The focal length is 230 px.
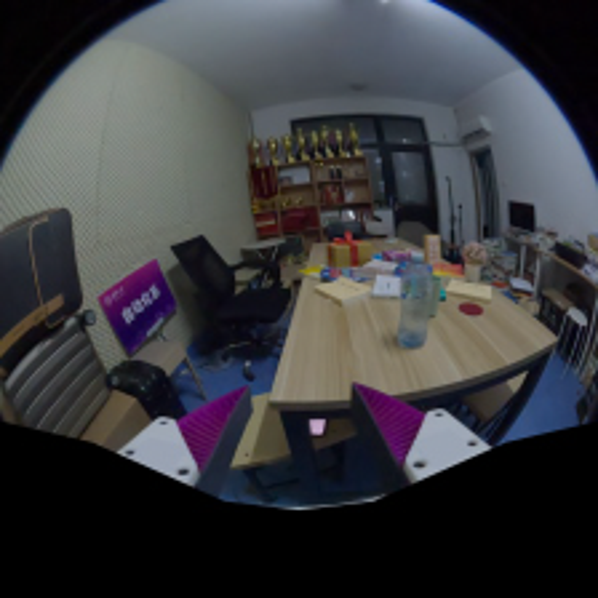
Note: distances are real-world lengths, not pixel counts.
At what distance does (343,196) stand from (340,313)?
299.8 cm

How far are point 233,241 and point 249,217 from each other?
70.2cm

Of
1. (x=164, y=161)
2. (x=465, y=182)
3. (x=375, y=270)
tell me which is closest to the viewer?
(x=375, y=270)

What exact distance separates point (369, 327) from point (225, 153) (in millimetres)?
2852

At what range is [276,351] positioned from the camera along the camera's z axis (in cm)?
192.5

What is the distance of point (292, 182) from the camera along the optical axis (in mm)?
3294

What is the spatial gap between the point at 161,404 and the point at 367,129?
13.769ft

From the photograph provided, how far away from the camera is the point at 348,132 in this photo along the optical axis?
9.787 feet

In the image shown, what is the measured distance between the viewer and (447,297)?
28.03 inches

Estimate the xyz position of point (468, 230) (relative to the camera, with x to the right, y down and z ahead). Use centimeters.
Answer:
(300.5, -119.4, 322.7)

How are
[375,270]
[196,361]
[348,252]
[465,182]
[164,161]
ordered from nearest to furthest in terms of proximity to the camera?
[375,270]
[348,252]
[164,161]
[196,361]
[465,182]

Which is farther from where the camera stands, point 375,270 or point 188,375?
point 188,375

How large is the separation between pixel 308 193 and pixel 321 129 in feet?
3.796

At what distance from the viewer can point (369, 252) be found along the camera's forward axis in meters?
1.170

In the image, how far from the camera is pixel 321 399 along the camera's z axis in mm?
392

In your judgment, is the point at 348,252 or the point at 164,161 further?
the point at 164,161

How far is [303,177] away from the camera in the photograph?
325.7 centimetres

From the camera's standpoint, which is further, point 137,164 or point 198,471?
point 137,164

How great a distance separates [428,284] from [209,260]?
5.374 feet

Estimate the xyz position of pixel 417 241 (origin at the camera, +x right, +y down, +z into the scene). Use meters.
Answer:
(1.669, -0.798, 2.958)

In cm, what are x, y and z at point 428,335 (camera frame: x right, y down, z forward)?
(32.5, 9.5, 52.5)

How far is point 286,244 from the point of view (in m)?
3.066

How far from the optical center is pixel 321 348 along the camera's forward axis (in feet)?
1.801
